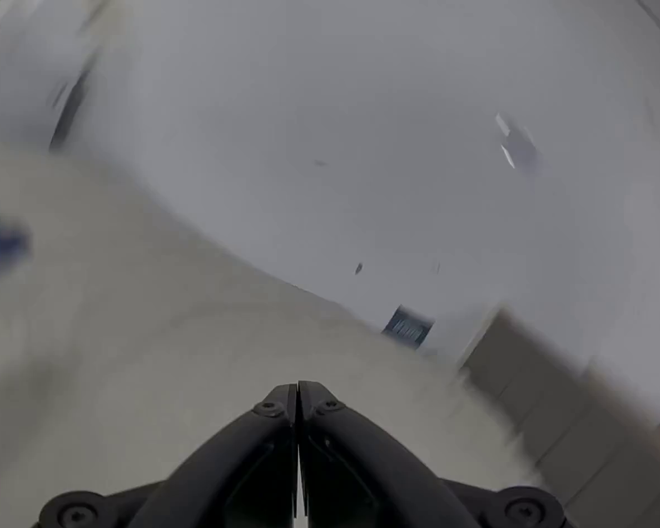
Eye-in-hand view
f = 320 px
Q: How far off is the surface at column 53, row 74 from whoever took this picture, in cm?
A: It's 87.1 cm away.
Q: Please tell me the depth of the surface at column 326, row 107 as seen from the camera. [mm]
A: It's about 1113 mm away.
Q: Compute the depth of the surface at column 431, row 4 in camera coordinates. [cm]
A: Its depth is about 99.8 cm.
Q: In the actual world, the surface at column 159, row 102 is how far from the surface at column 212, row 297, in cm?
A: 95.4 cm
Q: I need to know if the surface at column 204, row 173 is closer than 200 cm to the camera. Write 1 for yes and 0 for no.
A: 1
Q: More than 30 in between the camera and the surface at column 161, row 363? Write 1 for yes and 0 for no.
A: 0
